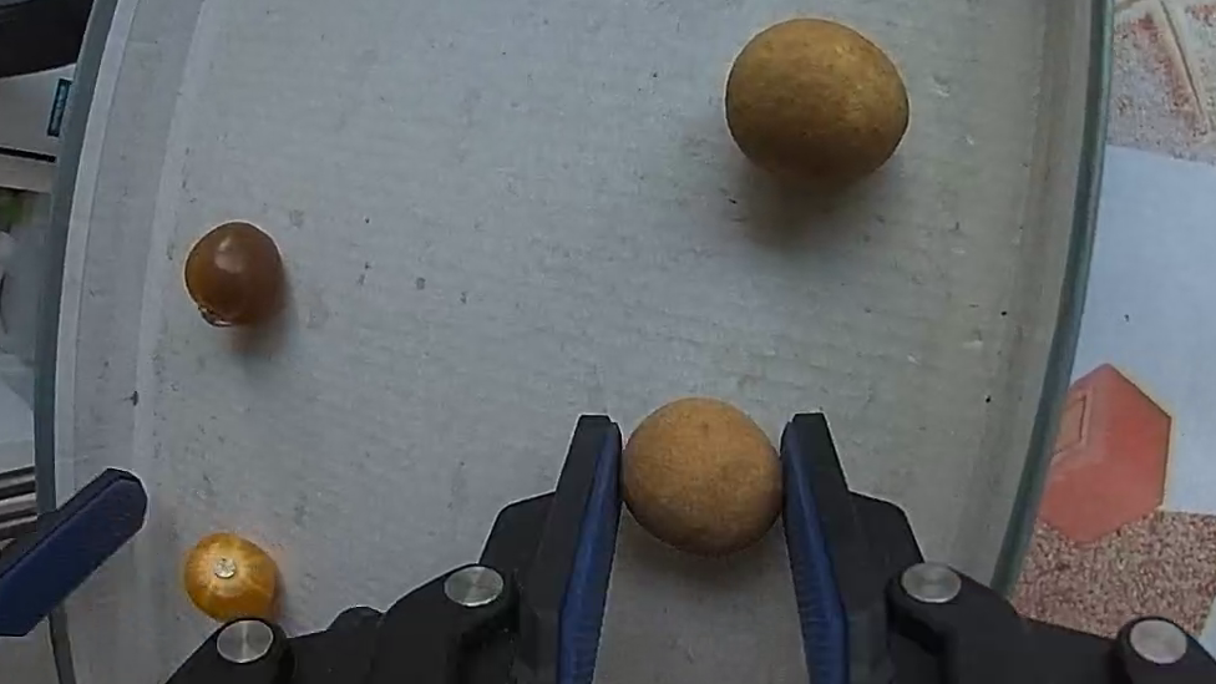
Which horizontal direction should the orange-yellow tomato at (227, 574) be moved so that it is in the centre of the image, not off to one side?
A. left
B. right
B.
Is the tan round fruit at (704, 479) wider than what fits between fingers that open to 6 centimetres?
A. Yes
B. No
B.
Horizontally in the photo, is the path from the tan round fruit at (704, 479) to the orange-yellow tomato at (227, 574) to the right or to the left?
A. right
B. left
B.
